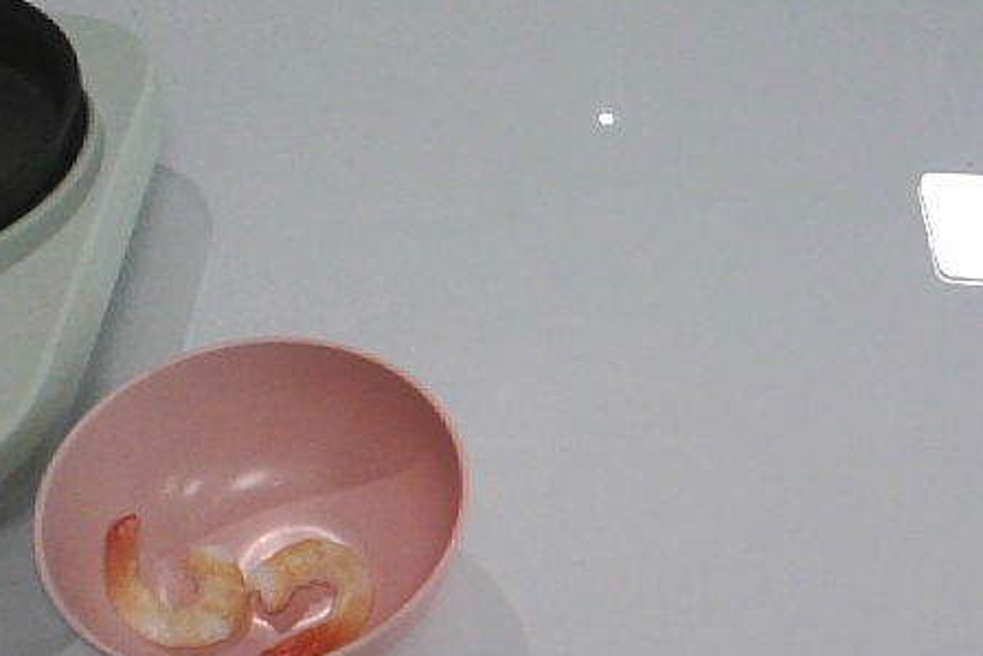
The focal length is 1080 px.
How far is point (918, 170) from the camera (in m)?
0.567
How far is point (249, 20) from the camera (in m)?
0.580
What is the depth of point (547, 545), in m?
0.419
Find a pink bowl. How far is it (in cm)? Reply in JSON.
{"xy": [251, 448], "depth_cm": 40.0}
